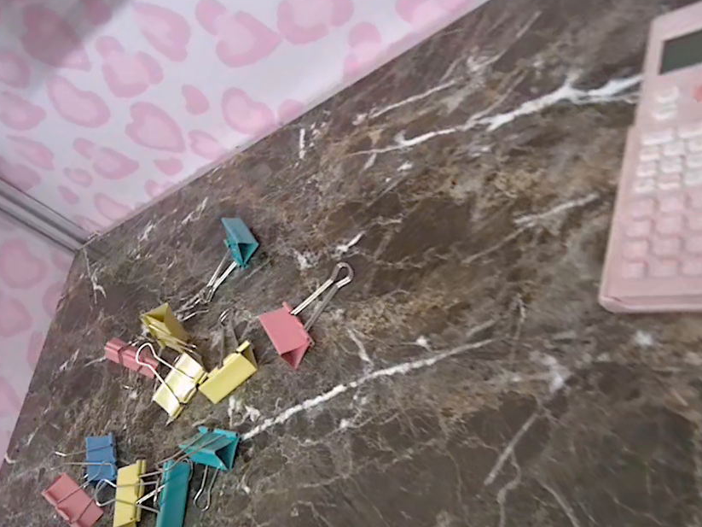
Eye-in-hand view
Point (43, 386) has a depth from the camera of 714 millimetres.
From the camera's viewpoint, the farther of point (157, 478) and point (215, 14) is point (215, 14).
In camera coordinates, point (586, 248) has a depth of 321 millimetres.
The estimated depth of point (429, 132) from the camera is 452 millimetres.
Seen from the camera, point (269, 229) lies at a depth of 534 millimetres.
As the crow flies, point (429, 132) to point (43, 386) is 583 millimetres.
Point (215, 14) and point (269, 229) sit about 197 millimetres from each other.
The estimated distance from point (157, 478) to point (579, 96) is 411 millimetres.
